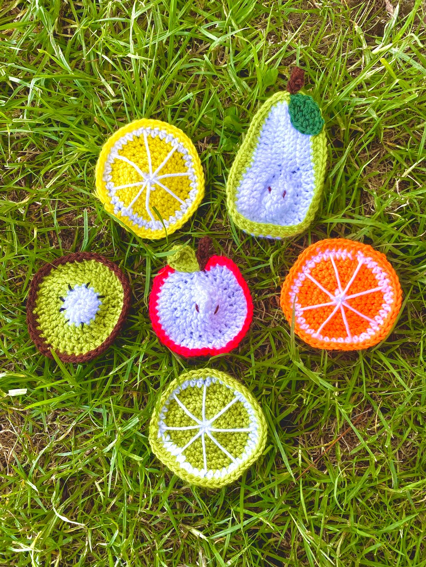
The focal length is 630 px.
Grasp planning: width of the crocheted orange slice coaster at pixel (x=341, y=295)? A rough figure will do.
Roughly 10 cm.
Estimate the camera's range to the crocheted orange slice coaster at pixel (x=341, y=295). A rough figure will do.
55 cm.
